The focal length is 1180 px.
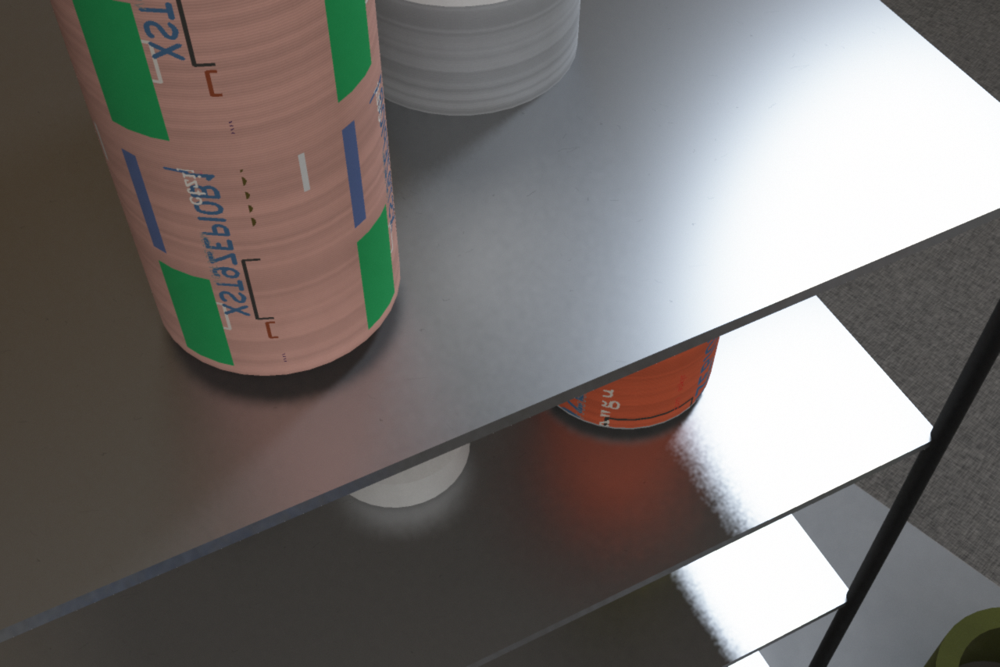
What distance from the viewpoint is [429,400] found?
0.296 meters

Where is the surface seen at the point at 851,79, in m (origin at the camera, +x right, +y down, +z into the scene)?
(0.111, -0.081, 0.374)

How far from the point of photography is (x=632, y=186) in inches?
13.53

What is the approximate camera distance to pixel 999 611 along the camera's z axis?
66.7 centimetres

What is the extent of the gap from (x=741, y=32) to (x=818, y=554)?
29.4cm

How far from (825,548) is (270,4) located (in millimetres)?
619

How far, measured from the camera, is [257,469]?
0.929 ft

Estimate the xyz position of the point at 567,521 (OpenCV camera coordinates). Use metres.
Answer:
(0.025, 0.069, 0.434)

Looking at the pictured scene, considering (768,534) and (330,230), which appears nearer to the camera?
(330,230)

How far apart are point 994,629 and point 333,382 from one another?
507mm

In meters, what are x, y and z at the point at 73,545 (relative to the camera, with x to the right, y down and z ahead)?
(-0.098, 0.049, 0.270)

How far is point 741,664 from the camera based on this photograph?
693mm

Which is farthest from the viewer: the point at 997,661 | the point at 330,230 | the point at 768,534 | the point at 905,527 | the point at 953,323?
the point at 953,323

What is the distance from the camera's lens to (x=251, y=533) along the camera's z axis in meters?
0.277

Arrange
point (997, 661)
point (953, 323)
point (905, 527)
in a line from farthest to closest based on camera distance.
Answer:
1. point (953, 323)
2. point (905, 527)
3. point (997, 661)

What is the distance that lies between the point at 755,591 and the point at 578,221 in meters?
0.299

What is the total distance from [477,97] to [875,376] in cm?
21.6

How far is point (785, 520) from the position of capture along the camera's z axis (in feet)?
1.946

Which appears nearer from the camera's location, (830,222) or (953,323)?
(830,222)

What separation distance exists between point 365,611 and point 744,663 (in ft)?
1.161

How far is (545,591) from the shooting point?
416 millimetres

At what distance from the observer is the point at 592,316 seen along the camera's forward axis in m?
0.313
